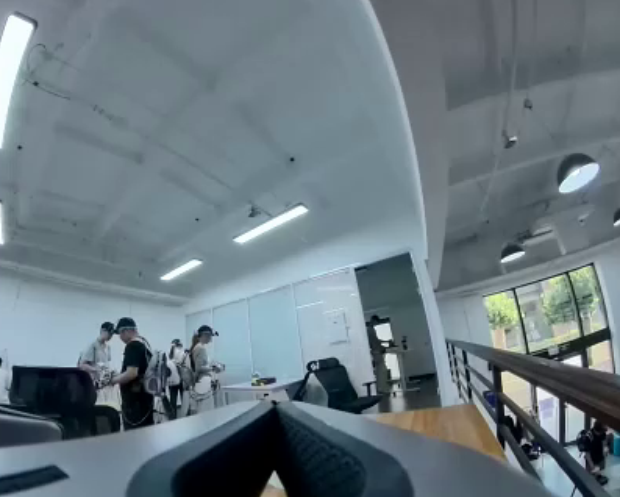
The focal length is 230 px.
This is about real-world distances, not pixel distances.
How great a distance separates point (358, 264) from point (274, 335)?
1.902m

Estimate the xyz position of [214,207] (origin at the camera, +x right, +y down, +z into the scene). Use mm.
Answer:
(-1618, -747, 3840)

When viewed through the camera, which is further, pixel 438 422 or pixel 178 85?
pixel 178 85

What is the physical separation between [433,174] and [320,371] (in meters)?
2.726

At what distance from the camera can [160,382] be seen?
161.5cm

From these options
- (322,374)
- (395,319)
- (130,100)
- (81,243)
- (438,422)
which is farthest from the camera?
(395,319)

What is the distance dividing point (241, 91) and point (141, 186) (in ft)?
6.797

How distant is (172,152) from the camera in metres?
2.578

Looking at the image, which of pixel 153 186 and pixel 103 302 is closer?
pixel 153 186

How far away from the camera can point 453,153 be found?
3.313 m

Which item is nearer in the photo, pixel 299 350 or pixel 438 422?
pixel 438 422

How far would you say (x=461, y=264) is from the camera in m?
5.398

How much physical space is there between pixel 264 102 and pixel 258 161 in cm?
89.3

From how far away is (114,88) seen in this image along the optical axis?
1723mm

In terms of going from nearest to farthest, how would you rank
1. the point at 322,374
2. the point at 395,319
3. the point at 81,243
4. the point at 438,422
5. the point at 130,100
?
the point at 438,422
the point at 130,100
the point at 322,374
the point at 81,243
the point at 395,319

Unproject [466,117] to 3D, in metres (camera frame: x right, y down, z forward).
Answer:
(2.067, -1.748, 2.724)

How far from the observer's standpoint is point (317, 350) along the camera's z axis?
3.484m

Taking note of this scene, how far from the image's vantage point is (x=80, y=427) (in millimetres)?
445

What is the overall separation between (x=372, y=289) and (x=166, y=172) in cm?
521.7

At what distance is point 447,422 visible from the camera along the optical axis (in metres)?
0.743

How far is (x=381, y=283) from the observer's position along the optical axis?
6.007 m

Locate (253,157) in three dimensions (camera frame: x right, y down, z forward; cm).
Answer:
(-74.1, -126.6, 310.2)

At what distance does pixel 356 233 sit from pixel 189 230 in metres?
3.121
